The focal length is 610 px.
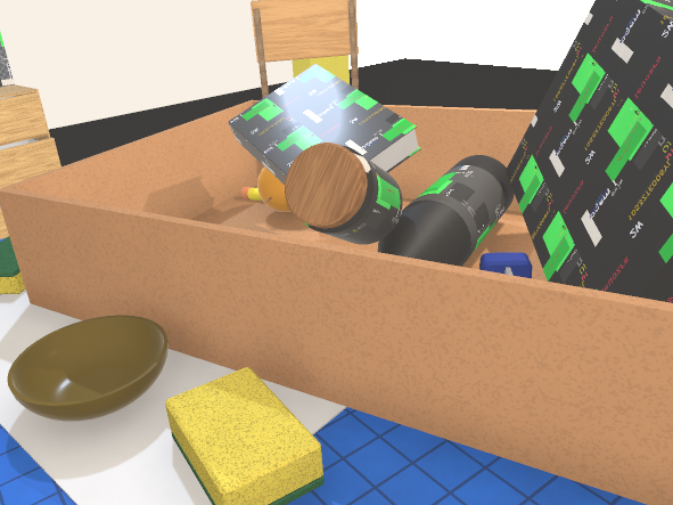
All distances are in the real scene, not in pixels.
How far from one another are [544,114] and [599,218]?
0.18 m

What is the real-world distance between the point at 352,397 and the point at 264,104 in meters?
0.37

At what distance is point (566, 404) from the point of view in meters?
0.34

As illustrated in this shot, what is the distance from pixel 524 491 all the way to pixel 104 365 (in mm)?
324

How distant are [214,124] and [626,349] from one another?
599 millimetres

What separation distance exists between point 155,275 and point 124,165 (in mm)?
236

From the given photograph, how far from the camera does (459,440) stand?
15.33 inches

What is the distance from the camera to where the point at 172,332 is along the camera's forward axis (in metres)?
0.49

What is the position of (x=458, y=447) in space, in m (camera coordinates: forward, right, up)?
(0.390, 0.076, -0.123)

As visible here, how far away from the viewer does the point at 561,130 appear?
0.54 meters

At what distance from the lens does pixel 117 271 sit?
0.50m

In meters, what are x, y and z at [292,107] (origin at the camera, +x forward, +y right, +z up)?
(0.647, -0.048, 0.155)

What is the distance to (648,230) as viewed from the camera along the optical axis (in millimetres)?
385

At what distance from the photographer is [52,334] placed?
47.2 cm

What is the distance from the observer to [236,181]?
0.84 meters

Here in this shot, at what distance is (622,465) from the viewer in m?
0.34

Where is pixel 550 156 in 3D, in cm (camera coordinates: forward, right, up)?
(54.7, 18.8, 8.5)

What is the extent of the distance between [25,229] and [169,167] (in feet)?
0.70
